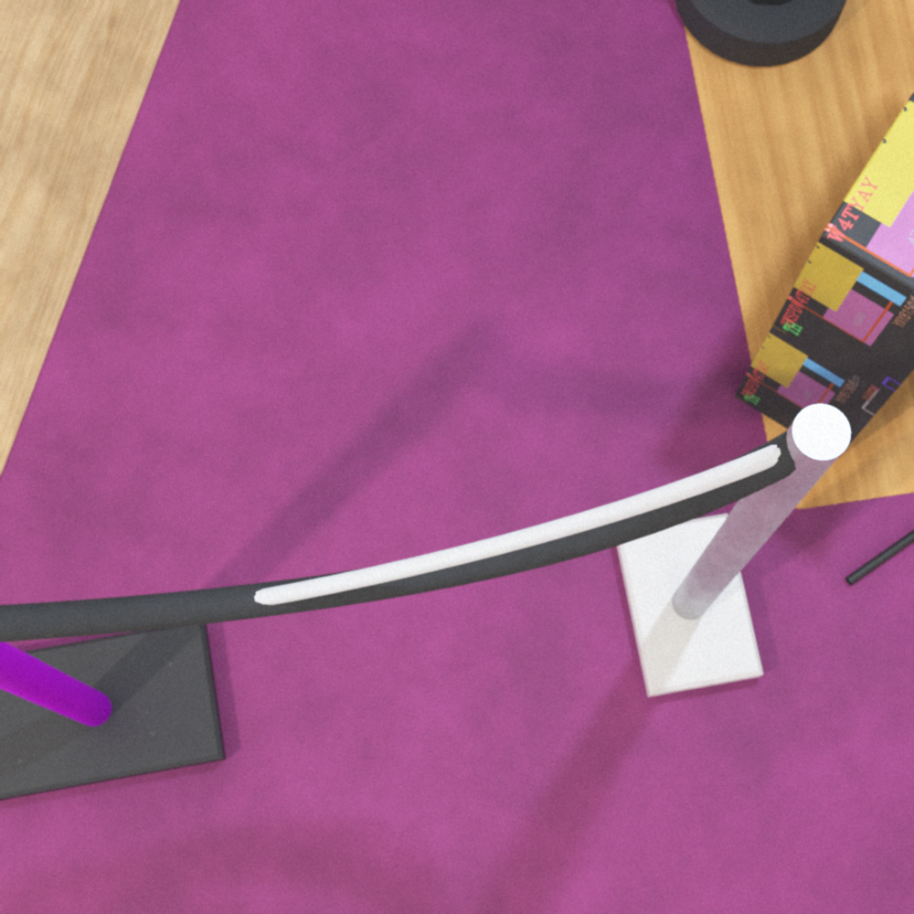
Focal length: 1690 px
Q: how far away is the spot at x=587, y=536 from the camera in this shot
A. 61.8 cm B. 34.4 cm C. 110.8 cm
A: A
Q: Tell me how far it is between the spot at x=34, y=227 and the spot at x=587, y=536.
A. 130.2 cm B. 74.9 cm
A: A
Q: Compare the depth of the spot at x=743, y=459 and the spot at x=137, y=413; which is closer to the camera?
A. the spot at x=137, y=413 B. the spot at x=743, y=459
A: B
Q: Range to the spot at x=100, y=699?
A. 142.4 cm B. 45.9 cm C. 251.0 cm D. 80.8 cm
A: D
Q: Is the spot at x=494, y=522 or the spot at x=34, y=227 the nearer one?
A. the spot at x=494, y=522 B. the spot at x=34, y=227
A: A
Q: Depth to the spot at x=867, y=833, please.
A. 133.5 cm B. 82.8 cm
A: B
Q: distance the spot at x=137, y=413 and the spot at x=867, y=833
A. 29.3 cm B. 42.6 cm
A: B
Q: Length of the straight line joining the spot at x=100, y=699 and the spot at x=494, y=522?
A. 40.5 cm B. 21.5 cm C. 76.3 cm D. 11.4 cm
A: B
